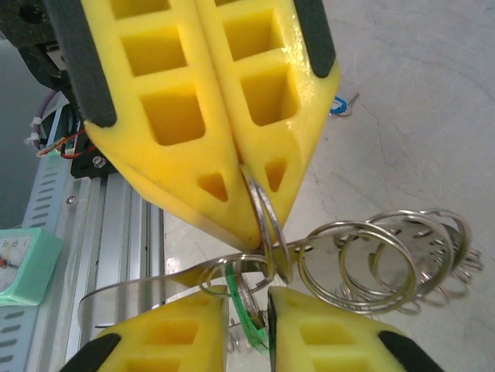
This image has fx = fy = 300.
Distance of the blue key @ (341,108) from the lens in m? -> 0.33 m
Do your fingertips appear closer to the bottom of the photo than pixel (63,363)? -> no
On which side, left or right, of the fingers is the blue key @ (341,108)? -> right
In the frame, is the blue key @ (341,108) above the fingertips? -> yes
